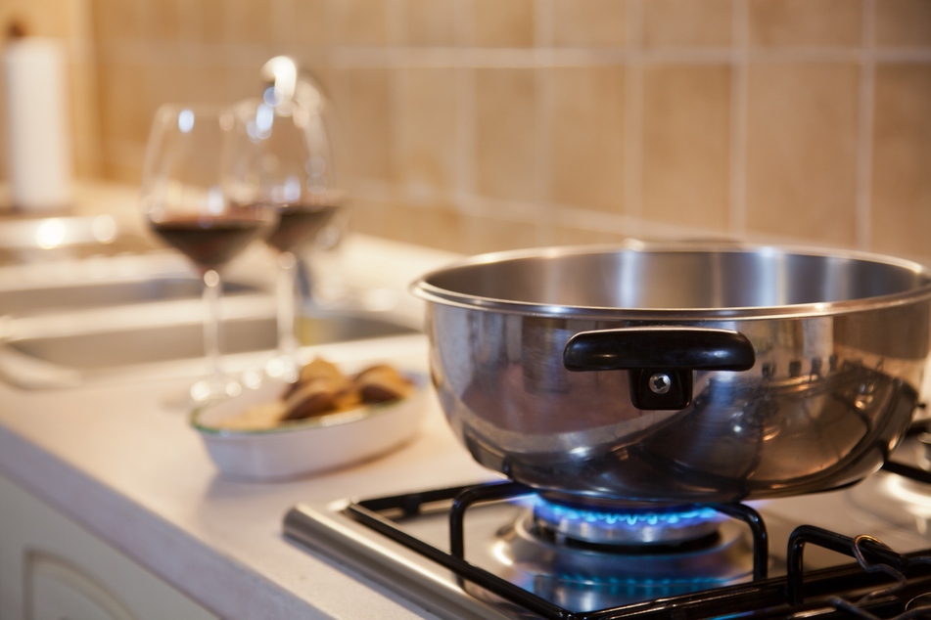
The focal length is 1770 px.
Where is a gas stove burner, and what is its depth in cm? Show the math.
Pixel: (621, 553)
Edges: (491, 553), (752, 553)
Apparent size = 752 - 491 = 261 px
Real size ≈ 13.1 cm
Depth = focal length · real size / apparent size = 1770 · 13.1 / 261 = 88.8 cm
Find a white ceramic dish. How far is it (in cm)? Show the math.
Pixel: (304, 435)
Edges: (205, 445), (420, 421)
Apparent size = √((420 - 205)² + (445 - 421)²) = 216 px
Real size ≈ 12.8 cm
Depth = focal length · real size / apparent size = 1770 · 12.8 / 216 = 104.9 cm
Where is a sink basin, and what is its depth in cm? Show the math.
Pixel: (192, 341)
Edges: (10, 347), (415, 330)
Apparent size = √((415 - 10)² + (347 - 330)²) = 405 px
Real size ≈ 34.1 cm
Depth = focal length · real size / apparent size = 1770 · 34.1 / 405 = 149.0 cm
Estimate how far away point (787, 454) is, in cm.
84.3
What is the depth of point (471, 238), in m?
1.687
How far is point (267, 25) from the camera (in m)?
1.985
